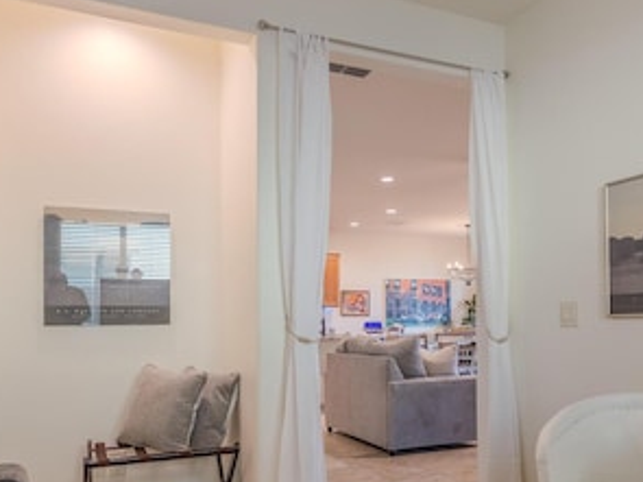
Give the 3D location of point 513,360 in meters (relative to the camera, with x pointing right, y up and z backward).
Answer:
(1.12, -0.70, -3.49)

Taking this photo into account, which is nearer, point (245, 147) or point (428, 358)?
point (245, 147)

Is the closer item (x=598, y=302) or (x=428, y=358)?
(x=598, y=302)

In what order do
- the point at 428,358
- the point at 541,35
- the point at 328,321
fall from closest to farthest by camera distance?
the point at 541,35, the point at 428,358, the point at 328,321

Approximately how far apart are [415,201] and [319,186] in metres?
5.35

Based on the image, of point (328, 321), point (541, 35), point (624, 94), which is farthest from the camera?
point (328, 321)

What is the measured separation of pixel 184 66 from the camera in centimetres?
390

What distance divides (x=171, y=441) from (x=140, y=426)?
0.22 m

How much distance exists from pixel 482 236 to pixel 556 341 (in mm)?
736

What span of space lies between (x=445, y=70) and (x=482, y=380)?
1.77 meters

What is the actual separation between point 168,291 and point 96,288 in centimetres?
37

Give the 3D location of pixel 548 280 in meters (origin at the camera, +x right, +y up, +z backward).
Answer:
(1.25, -0.22, -3.32)

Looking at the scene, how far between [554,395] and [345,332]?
740 cm

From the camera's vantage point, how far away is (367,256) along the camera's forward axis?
11.0m

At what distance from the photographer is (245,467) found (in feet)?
10.5

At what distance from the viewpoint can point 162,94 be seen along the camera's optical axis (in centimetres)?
383

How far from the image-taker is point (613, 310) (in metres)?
2.87

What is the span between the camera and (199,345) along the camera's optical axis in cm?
373

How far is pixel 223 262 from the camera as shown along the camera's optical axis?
373cm

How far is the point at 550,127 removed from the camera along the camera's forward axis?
11.2 feet

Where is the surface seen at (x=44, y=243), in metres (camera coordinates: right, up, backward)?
(-1.45, -0.04, -3.51)

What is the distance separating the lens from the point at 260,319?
3065 mm

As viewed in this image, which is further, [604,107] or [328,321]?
[328,321]
